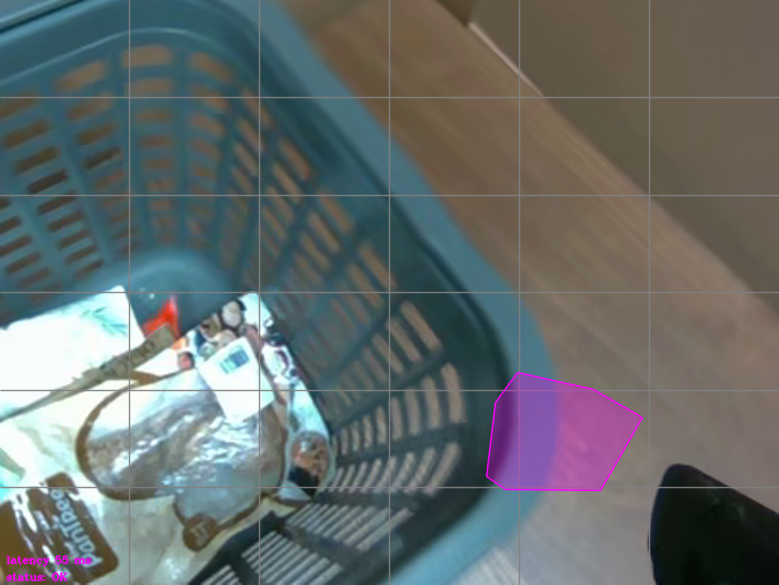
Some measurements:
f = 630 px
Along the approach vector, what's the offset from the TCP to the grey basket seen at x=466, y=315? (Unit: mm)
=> 144
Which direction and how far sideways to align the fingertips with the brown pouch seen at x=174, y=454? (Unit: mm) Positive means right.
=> -90
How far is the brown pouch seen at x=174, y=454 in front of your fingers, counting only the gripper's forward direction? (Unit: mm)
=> 249
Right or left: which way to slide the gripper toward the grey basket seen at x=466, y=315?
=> right
